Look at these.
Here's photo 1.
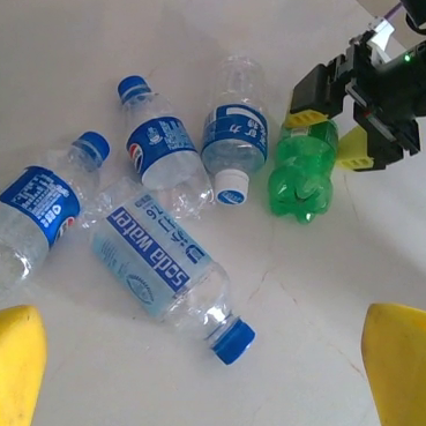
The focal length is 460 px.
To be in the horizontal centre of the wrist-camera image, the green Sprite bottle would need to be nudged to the left.
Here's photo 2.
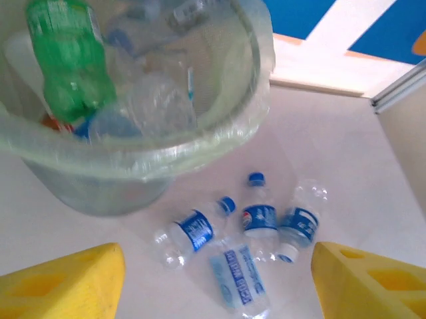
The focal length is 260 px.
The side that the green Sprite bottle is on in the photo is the left.
